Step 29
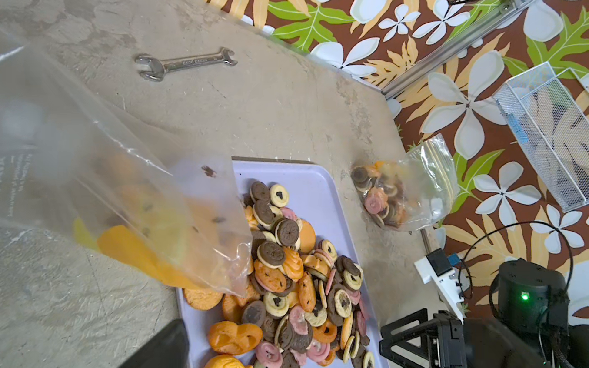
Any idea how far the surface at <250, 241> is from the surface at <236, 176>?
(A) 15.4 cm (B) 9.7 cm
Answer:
B
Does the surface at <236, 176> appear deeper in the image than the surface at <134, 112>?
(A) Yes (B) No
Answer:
A
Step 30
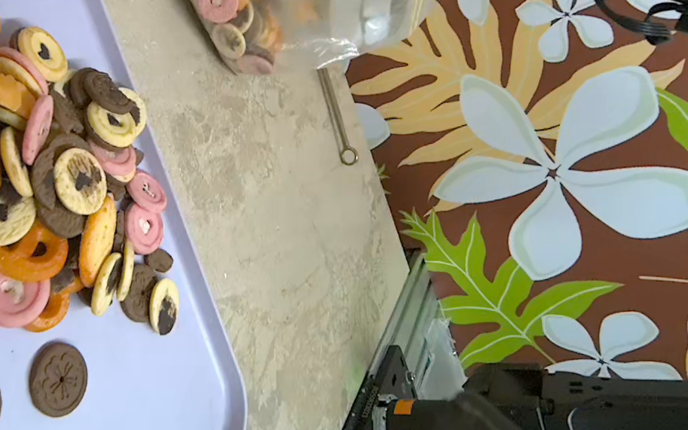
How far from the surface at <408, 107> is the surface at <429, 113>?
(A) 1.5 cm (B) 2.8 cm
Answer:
B
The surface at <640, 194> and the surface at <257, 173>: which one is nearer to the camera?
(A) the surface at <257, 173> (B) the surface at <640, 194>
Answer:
A
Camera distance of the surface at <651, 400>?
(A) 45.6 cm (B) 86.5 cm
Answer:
A
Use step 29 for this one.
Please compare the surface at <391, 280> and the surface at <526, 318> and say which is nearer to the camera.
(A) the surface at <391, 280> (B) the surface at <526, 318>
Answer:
B
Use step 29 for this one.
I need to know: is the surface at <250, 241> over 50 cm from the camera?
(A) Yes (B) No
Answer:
B
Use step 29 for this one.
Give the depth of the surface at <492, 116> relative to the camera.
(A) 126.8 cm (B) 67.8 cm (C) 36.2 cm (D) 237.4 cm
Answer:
B
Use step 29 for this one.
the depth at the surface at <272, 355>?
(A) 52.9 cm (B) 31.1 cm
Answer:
B
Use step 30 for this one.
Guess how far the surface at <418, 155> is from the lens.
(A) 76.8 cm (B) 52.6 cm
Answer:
A
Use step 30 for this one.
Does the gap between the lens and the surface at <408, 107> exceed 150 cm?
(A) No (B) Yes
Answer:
A
